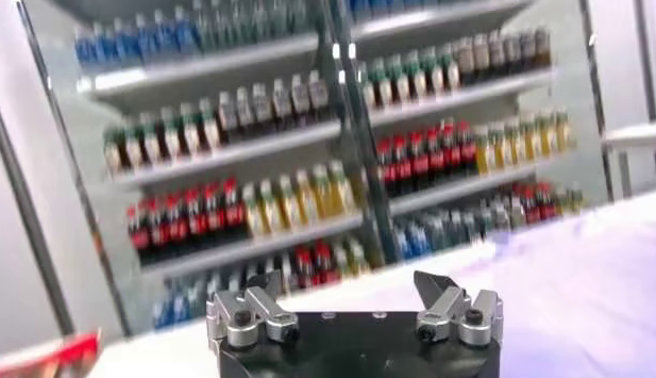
Q: which is nearer, the spot at (456, 74) or the shirt at (591, 292)
A: the shirt at (591, 292)
Q: Looking at this photo, what's the depth of the spot at (85, 132)?
A: 1.18 metres
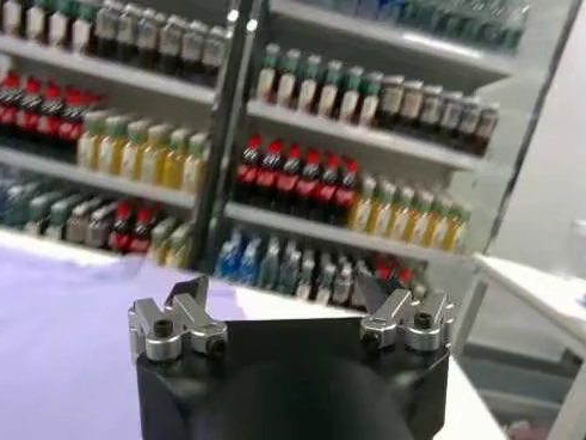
Q: which is nearer, the shirt at (17, 311) or the spot at (455, 286)
A: the shirt at (17, 311)
Q: Looking at this photo, what's the depth of the spot at (585, 56)?
A: 1.80 metres
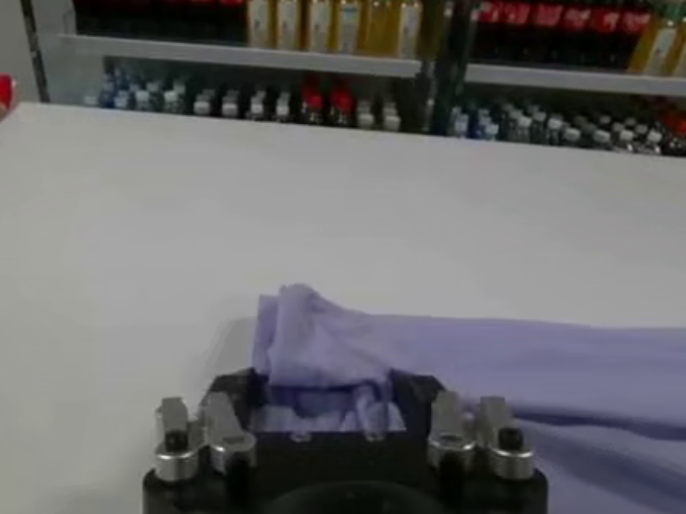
Q: which is nearer, the shirt at (319, 342) or the spot at (571, 97)
A: the shirt at (319, 342)
Q: Looking at this photo, what's the depth of the spot at (456, 65)?
A: 1.21 metres
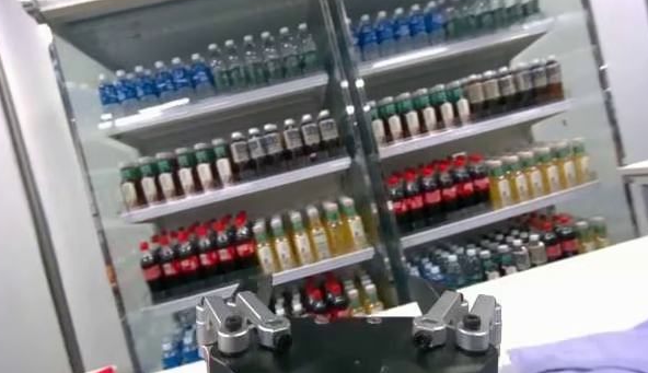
Q: which is nearer, the shirt at (603, 357) or the spot at (193, 304)
A: the shirt at (603, 357)
Q: Looking at this photo, what's the depth of the spot at (547, 354)?
A: 0.36 metres
